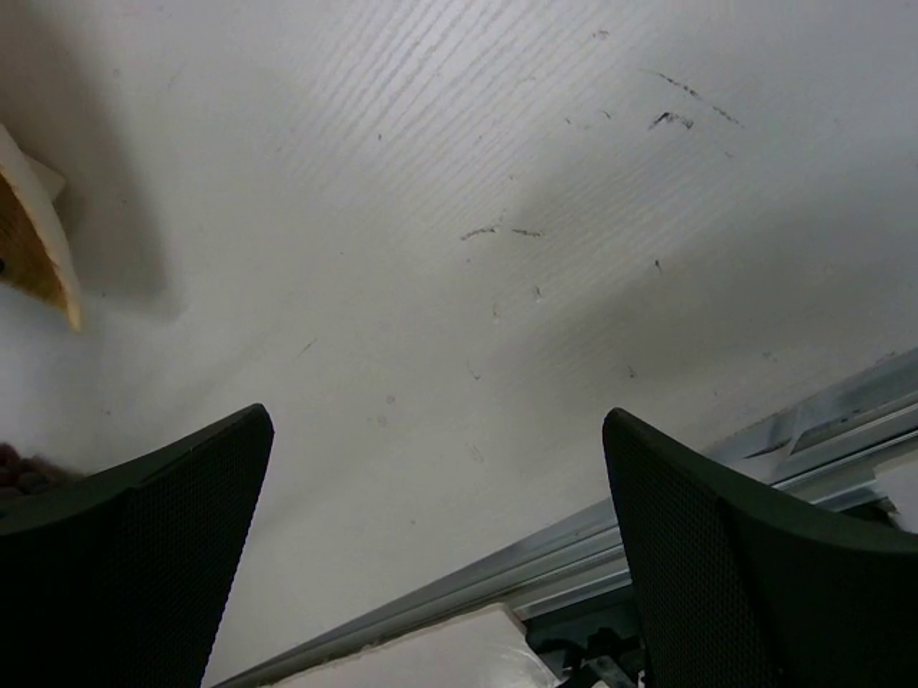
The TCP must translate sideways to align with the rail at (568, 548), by 2.6 inches right.
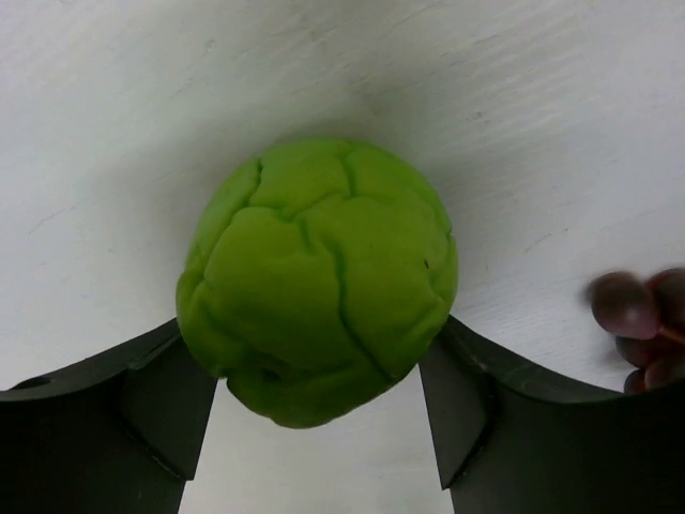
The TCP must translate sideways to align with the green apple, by 0.1 inches right.
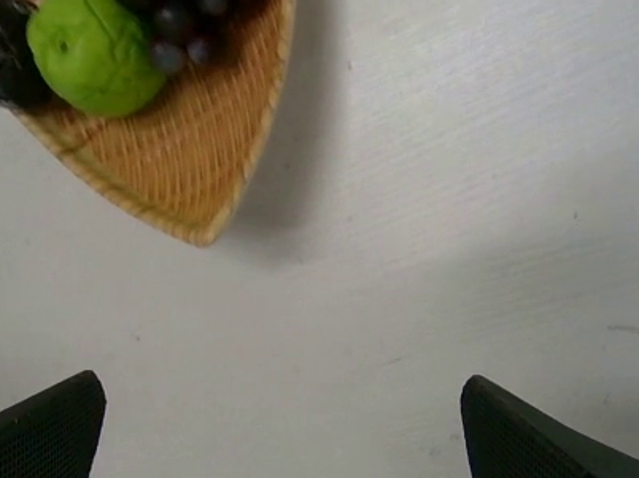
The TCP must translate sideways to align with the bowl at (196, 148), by 2.2 inches left.
